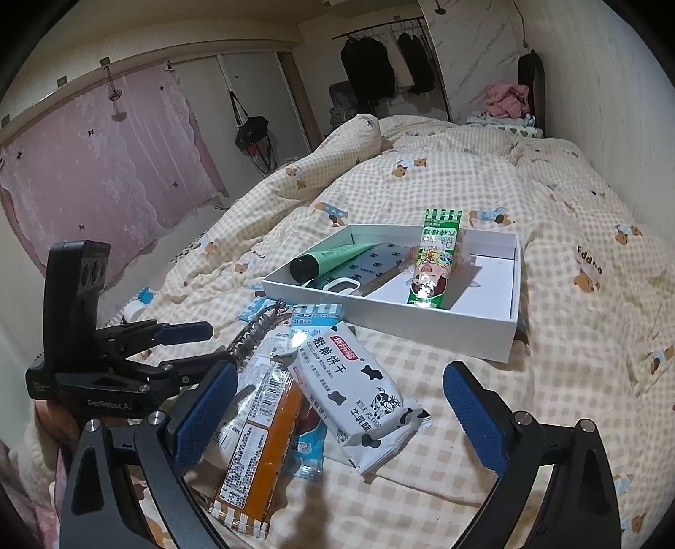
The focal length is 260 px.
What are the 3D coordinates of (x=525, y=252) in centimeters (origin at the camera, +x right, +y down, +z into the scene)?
(23.0, -4.6, 26.3)

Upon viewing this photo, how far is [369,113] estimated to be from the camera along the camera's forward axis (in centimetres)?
210.4

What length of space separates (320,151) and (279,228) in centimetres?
31.3

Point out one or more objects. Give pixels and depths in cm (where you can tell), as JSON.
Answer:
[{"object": "cow-print biscuit pack", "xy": [359, 389], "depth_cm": 14.6}, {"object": "orange pack", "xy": [257, 456], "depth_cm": 13.1}, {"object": "pink curtain", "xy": [106, 169]}, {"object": "green snack stick", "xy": [435, 262], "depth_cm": 24.2}, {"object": "white box", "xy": [422, 325], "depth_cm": 18.8}]

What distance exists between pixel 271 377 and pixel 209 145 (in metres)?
1.940

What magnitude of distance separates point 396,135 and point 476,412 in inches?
47.02

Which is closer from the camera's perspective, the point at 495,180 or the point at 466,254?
the point at 466,254

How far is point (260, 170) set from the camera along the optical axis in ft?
6.382

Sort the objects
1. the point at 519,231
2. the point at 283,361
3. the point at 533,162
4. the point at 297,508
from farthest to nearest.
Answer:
the point at 533,162, the point at 519,231, the point at 283,361, the point at 297,508

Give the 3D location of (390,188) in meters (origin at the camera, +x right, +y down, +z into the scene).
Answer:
(0.100, -0.202, 0.492)

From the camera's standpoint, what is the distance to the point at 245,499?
0.361 ft

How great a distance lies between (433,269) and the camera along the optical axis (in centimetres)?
23.9

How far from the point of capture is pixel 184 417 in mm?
66

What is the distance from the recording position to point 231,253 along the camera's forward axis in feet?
1.758

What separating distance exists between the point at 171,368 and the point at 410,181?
48.7cm

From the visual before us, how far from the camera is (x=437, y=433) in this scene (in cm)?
13.2

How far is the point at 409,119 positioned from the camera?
1045mm

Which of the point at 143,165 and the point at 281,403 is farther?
the point at 143,165
